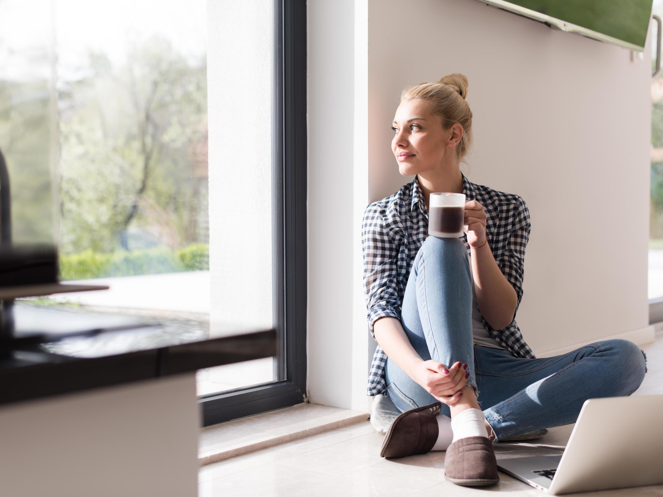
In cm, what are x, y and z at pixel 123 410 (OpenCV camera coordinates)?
(-16, 13, 52)

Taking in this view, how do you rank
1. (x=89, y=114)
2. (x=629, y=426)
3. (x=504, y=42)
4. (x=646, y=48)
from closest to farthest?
(x=629, y=426) → (x=89, y=114) → (x=504, y=42) → (x=646, y=48)

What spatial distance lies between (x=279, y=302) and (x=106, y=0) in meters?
0.83

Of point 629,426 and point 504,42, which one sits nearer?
point 629,426

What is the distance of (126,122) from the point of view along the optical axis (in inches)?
55.6

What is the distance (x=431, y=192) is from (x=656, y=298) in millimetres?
2196

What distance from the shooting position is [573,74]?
7.74 ft

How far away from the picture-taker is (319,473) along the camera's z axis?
1299mm

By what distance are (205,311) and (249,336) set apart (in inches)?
45.8

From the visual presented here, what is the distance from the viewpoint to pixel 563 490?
1.16 m

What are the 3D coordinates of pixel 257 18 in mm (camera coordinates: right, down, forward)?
(-194, -600, 1748)

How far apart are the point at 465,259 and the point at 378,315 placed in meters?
0.23

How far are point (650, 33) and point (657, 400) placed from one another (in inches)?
91.3

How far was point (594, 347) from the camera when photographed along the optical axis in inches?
54.9

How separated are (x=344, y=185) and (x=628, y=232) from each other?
1.49m

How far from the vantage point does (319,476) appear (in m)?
1.28

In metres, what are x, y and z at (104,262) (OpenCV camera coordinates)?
(-0.47, 0.03, 1.37)

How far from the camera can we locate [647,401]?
1.10m

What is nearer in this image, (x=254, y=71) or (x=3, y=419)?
(x=3, y=419)

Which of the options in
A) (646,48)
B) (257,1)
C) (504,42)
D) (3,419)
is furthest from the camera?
(646,48)

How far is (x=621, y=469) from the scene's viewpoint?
116 centimetres

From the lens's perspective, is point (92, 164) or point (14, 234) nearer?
point (14, 234)

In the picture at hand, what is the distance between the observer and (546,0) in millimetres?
2075
